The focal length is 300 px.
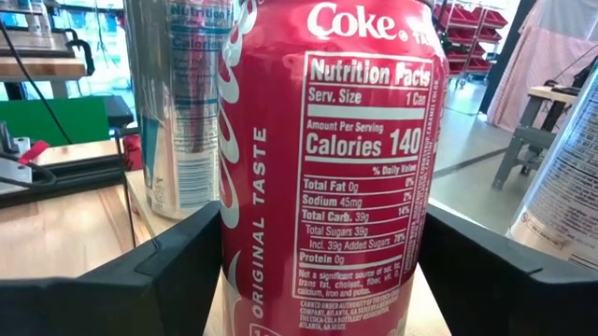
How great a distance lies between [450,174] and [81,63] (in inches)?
105.75

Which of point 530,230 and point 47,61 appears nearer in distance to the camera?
point 530,230

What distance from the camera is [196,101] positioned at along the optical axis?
0.155 meters

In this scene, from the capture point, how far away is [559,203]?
0.131m

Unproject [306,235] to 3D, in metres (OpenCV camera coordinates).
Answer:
(0.002, 0.016, 0.069)

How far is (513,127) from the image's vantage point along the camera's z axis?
150.16 inches

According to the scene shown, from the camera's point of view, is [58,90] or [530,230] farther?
[58,90]

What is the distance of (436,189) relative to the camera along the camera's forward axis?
2377 millimetres

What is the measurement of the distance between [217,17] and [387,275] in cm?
13.6

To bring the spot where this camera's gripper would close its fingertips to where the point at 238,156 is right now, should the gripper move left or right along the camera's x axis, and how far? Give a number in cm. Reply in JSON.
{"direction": "left", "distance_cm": 2.4}

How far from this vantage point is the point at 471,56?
4336 mm

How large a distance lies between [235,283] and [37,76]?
4.656 feet

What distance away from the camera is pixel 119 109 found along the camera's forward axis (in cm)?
173.0

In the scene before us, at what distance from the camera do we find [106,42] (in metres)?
3.409

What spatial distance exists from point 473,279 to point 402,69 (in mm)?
53

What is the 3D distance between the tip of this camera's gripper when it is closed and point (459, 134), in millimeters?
4056

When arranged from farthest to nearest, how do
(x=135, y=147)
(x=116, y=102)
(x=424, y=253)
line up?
1. (x=116, y=102)
2. (x=135, y=147)
3. (x=424, y=253)

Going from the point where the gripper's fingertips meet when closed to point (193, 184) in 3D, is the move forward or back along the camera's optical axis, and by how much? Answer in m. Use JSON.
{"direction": "forward", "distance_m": 0.063}

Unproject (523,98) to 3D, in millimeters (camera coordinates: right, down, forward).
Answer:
(2750, -811, 3631)

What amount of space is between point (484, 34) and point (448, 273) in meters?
5.413

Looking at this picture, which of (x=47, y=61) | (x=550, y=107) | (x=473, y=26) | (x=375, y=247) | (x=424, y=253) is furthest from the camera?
(x=473, y=26)

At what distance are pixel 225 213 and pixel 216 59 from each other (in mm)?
99

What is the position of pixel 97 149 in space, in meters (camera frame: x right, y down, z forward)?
(-0.377, -0.029, 0.568)

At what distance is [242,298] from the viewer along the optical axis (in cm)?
8.1

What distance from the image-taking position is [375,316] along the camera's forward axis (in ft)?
0.254

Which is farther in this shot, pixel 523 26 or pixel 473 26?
pixel 473 26

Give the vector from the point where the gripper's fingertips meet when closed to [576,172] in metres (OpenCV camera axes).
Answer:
(0.105, -0.016, 0.014)
